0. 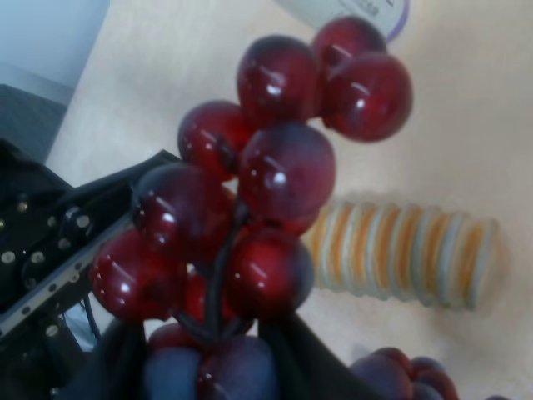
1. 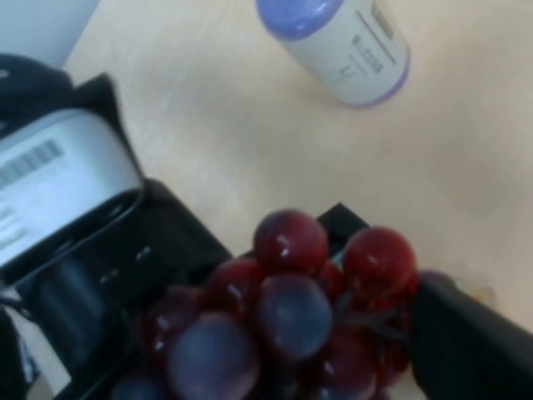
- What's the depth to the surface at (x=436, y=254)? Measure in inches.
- approximately 10.2 inches
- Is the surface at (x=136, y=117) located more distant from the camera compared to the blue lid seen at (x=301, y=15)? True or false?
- true
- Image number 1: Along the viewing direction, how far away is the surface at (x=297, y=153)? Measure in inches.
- approximately 12.0 inches
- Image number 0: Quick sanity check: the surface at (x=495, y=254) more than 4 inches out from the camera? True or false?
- true
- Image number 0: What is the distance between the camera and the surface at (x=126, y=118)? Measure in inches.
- approximately 17.6 inches
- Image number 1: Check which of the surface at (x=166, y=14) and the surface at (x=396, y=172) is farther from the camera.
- the surface at (x=166, y=14)
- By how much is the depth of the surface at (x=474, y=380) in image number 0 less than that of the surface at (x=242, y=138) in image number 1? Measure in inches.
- 2.3 inches
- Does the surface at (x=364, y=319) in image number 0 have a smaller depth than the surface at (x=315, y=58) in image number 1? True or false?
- false
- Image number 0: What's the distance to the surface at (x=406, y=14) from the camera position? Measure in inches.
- approximately 10.7 inches
